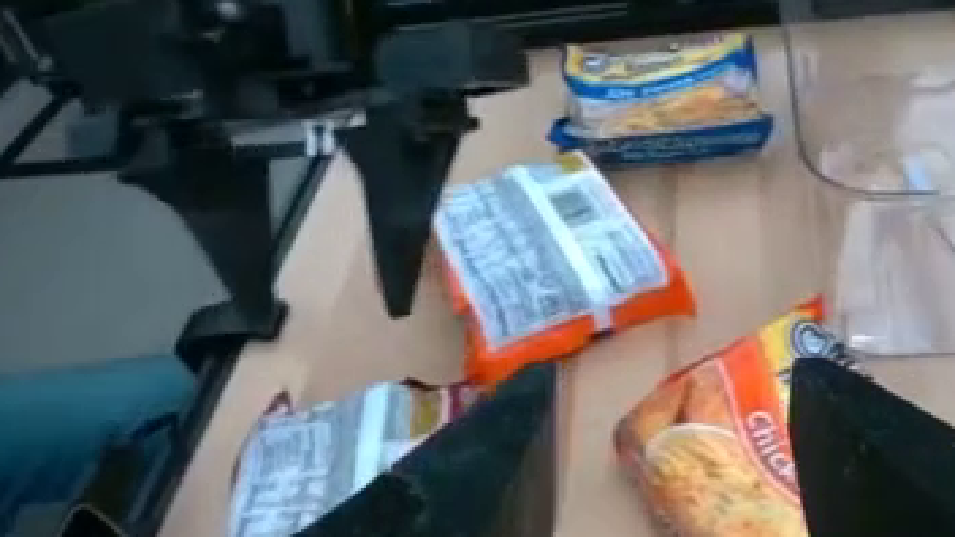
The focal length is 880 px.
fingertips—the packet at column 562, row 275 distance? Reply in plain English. Distance from the fingertips to the packet at column 562, row 275: 31.8 cm.
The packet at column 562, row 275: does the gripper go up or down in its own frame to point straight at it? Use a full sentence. Shift down.
